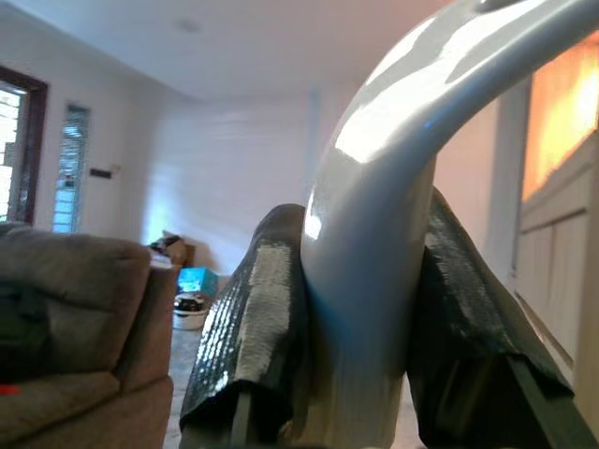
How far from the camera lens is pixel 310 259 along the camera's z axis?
2.64 inches

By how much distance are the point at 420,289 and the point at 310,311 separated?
20 mm

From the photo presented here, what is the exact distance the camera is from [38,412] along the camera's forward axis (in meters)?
0.877

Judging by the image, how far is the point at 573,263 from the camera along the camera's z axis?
926mm

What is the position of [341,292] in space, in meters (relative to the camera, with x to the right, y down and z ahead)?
(0.007, 0.012, 0.064)

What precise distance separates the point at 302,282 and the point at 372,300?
1.3cm

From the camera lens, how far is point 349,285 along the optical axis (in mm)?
62

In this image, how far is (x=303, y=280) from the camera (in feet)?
0.224

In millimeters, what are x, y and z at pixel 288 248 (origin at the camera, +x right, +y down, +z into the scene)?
(-2, 6, 73)

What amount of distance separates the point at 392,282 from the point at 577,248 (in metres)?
1.070

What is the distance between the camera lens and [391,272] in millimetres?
61

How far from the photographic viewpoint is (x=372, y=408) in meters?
0.075

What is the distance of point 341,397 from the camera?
0.073m

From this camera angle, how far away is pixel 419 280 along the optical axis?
65mm

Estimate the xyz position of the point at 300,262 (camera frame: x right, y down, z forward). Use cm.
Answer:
(0.0, 0.8, 7.0)
